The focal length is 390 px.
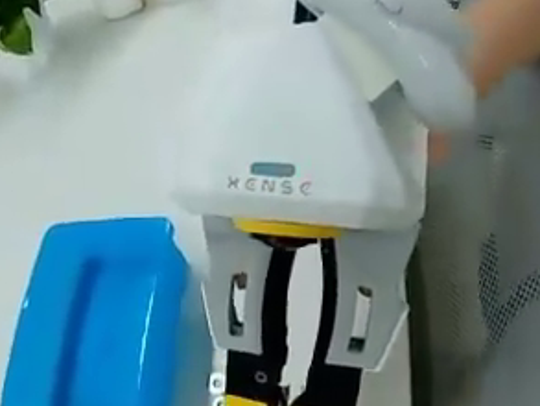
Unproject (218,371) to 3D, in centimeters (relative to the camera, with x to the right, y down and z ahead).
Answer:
(-3.6, 11.5, 24.7)

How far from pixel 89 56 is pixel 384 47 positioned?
24.98 inches

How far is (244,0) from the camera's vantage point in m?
0.57

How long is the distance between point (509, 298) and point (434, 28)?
220mm

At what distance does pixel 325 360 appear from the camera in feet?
0.47

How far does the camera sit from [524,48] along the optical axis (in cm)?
17.8

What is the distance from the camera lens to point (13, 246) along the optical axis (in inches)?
13.90

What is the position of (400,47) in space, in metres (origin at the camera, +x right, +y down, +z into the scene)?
(0.026, -0.032, 0.070)

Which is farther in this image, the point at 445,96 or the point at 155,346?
the point at 155,346

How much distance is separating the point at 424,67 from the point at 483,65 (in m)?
0.14

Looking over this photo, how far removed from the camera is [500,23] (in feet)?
0.57

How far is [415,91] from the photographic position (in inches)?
2.86

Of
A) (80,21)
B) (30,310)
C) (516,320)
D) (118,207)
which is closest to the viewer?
(516,320)

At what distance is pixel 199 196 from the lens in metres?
0.08

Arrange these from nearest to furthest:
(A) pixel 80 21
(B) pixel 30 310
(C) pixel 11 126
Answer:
(B) pixel 30 310 < (C) pixel 11 126 < (A) pixel 80 21

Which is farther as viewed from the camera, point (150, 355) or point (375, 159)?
point (150, 355)

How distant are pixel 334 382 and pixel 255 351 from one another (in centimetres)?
3.5

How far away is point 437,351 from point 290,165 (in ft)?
0.72

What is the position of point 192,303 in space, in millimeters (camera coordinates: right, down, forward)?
(-59, 75, 281)

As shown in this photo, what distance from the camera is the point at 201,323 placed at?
0.886ft

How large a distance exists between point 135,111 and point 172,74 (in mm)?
73

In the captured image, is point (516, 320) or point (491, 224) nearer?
point (516, 320)

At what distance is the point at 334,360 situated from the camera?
143mm
